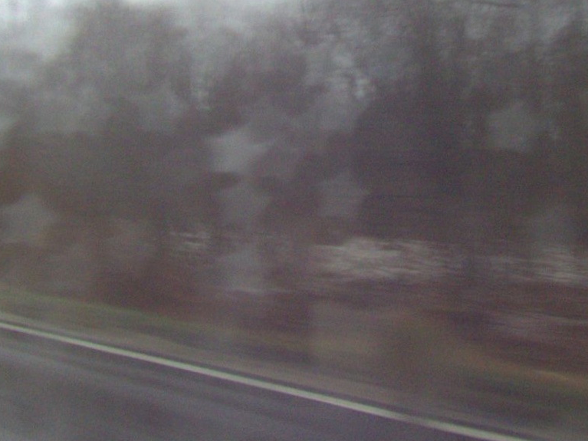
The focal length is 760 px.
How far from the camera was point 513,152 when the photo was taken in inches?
568

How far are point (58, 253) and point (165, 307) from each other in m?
3.40

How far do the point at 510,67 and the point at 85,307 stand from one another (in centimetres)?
1076

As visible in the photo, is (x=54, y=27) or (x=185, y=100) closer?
(x=185, y=100)

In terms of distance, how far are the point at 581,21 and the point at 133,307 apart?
11696mm

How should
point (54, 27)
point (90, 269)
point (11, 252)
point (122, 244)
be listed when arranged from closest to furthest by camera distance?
point (90, 269)
point (122, 244)
point (11, 252)
point (54, 27)

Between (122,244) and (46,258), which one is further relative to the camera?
(46,258)

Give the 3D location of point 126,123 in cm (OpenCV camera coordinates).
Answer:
(-510, -289, 2313)

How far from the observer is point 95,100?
25847mm

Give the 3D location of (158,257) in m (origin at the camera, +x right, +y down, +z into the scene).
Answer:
(-3.43, 0.90, 19.40)

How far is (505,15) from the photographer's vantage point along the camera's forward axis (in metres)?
12.6

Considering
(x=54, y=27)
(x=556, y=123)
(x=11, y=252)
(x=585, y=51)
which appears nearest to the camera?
(x=556, y=123)

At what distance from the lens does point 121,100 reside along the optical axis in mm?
27474

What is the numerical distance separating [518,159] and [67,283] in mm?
10943

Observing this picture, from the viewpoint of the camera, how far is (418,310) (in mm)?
20126

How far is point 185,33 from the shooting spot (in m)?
25.4

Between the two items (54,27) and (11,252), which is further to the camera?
(54,27)

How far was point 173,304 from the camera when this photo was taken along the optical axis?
19.9m

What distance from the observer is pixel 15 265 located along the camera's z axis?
65.0 feet

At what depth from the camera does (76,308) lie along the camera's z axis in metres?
17.7

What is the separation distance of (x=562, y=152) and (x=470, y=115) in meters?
2.52

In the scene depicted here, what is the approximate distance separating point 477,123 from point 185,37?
14041mm

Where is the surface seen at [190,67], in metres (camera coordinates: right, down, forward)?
(-3.24, -4.69, 23.77)
